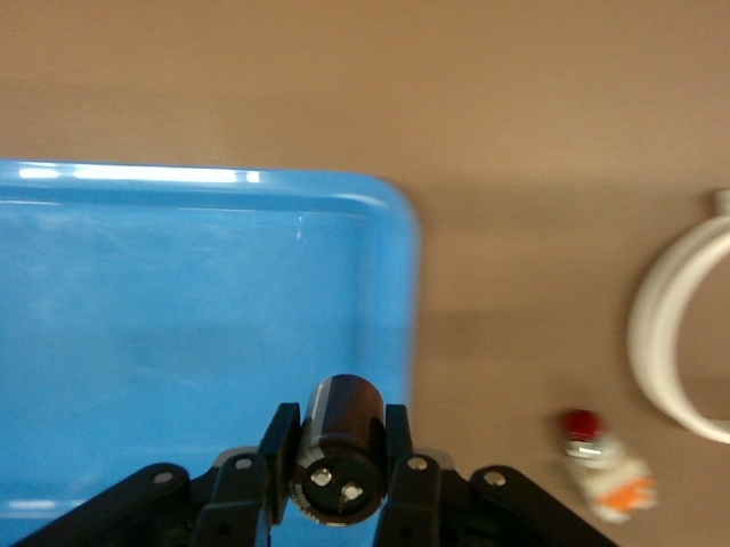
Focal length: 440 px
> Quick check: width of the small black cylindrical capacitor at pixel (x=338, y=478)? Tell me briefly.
1.0 inches, roughly.
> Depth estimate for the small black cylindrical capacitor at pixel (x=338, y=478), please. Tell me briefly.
Estimated at 5.0 inches.
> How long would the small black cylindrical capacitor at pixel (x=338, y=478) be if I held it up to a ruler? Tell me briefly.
2.1 inches, roughly.
